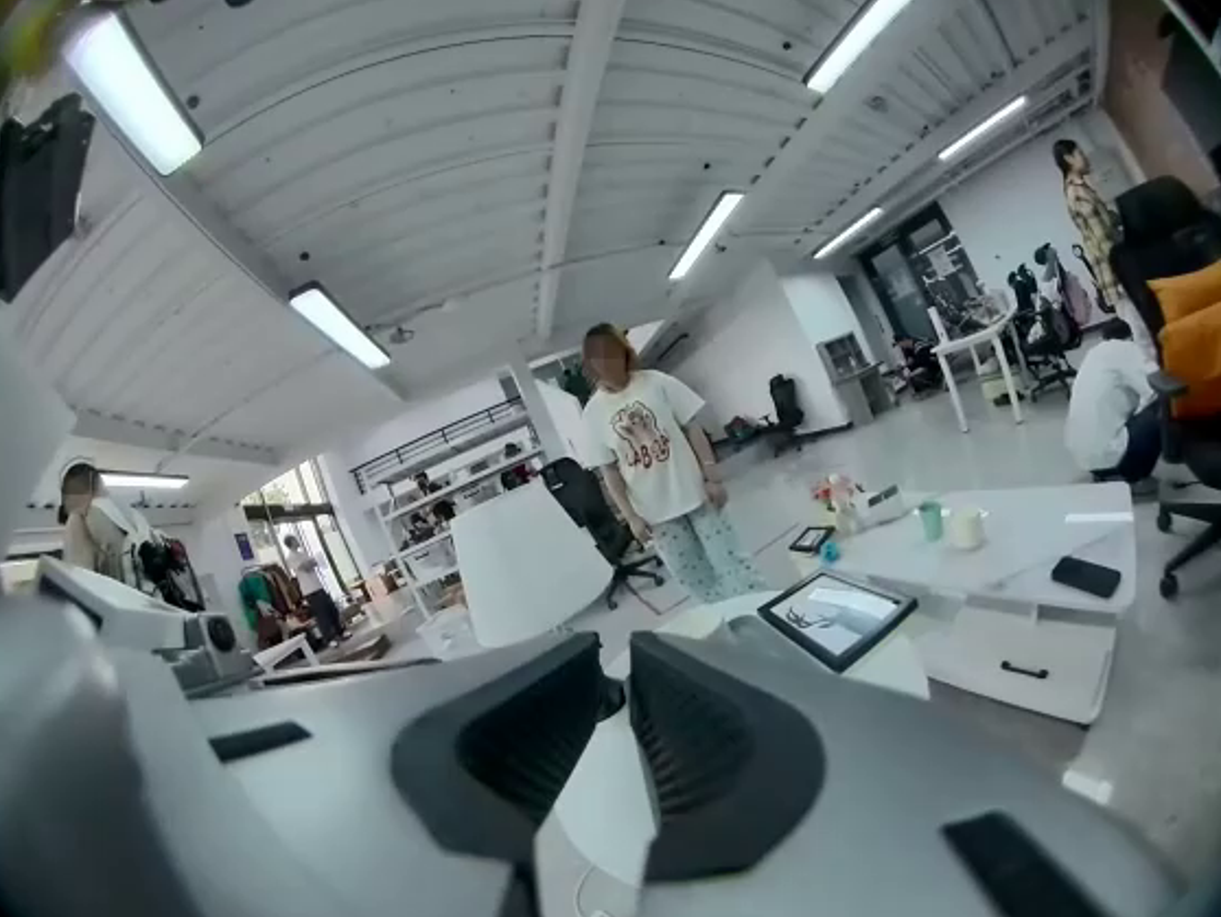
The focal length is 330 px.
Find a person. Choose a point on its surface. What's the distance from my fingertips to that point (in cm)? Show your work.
Where the fingertips would meet: pixel (590, 624), depth ≈ 10.7 cm
Person: pixel (648, 460), depth ≈ 134.6 cm
Ahead = object depth - fingertip depth = 134.6 - 10.7 = 123.9 cm
Right of the fingertips ≈ 16.3 cm
Down from the fingertips ≈ -8.8 cm
Straight-line distance = √(ahead² + right² + down²) = √(123.9² + 16.3² + (-8.8)²) = 125.3 cm
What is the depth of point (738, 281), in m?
4.55
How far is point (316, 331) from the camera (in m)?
1.97
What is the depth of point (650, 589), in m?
2.35
